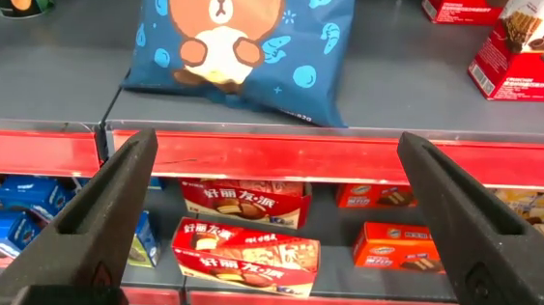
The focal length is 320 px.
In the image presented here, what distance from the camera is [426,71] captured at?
31.4 centimetres

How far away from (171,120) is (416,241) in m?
0.467

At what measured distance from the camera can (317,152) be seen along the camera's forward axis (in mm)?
254

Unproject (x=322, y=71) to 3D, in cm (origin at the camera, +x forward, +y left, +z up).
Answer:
(22.0, -3.5, 5.6)

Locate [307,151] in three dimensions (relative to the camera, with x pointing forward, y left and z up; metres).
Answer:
(0.254, -0.028, 0.001)

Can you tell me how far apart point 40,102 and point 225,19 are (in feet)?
0.619

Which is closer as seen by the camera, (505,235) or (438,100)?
(505,235)

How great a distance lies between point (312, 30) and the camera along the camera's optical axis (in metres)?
0.213

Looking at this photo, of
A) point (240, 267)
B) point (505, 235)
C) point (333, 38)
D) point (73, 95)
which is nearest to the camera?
point (505, 235)

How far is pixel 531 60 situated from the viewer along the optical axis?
25.7cm

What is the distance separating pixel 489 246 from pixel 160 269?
588mm

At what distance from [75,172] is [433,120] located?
30.5 cm

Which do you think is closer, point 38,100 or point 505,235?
point 505,235

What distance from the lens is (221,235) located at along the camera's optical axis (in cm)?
49.8

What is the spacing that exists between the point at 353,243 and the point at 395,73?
0.400 meters

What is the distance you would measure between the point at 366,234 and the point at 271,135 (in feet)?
1.210

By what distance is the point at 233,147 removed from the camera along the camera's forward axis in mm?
250

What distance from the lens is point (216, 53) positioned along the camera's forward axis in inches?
8.44

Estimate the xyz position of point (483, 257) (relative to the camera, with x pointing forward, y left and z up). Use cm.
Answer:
(7.7, -5.0, -2.5)

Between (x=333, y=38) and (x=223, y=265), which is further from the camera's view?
(x=223, y=265)

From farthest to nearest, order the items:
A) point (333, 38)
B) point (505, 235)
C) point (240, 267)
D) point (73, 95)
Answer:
point (240, 267) → point (73, 95) → point (333, 38) → point (505, 235)

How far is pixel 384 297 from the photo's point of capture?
0.558 meters

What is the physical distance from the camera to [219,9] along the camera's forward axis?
20.5cm
